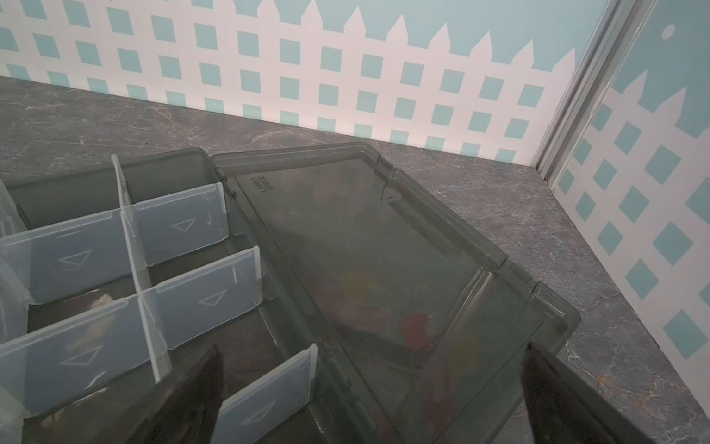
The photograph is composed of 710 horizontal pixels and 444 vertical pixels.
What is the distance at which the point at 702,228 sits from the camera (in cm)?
26.9

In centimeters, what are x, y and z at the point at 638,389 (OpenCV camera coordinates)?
(20.6, 11.3, 22.7)

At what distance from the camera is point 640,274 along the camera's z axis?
32.8 centimetres

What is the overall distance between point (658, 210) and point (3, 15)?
0.88 meters

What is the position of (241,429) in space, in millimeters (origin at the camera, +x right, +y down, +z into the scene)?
(-53, 91, 161)

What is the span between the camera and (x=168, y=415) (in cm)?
7.9

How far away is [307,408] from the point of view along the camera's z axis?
0.627 feet

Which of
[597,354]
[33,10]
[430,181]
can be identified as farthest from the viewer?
[33,10]

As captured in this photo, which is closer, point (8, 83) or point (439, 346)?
point (439, 346)

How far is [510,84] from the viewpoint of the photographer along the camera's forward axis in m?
0.43

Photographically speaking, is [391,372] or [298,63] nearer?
[391,372]

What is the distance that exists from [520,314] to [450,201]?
148mm

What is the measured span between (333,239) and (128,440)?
0.759 ft

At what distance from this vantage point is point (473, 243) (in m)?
0.31

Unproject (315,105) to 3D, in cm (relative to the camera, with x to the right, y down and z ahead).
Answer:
(-6.2, -17.4, 48.2)

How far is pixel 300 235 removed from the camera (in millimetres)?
295

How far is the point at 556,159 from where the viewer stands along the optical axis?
0.46 m

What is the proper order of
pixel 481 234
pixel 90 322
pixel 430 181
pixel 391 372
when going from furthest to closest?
1. pixel 430 181
2. pixel 481 234
3. pixel 391 372
4. pixel 90 322

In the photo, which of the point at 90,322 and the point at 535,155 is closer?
the point at 90,322

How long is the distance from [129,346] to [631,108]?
20.74 inches

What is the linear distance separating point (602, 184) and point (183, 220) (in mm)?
478

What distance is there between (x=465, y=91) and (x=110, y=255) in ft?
1.47

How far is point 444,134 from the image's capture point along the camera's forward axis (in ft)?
1.61
